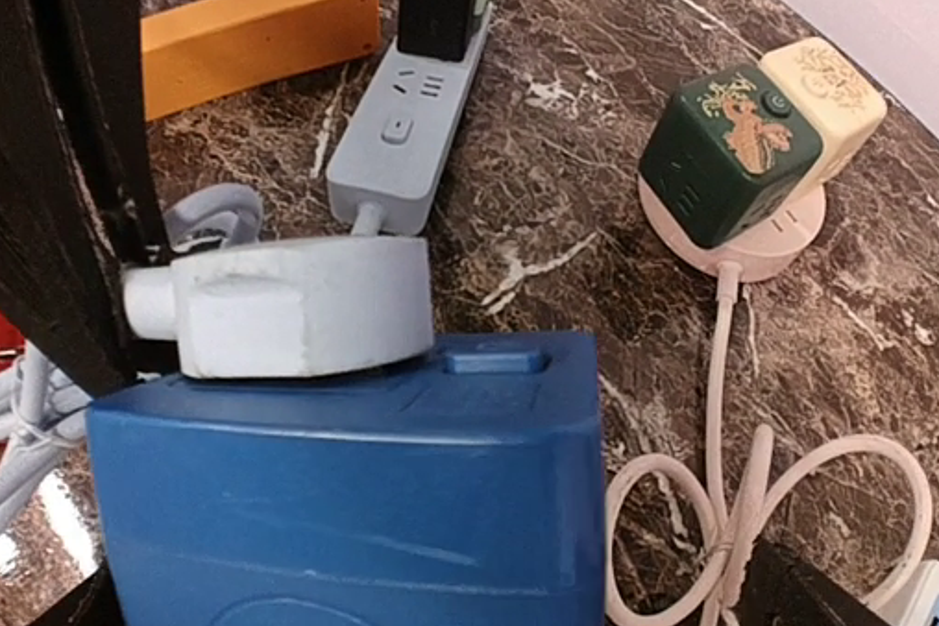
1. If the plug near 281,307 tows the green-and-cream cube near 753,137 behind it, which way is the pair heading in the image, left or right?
Left.
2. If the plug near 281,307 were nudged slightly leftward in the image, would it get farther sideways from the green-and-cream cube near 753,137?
Yes.
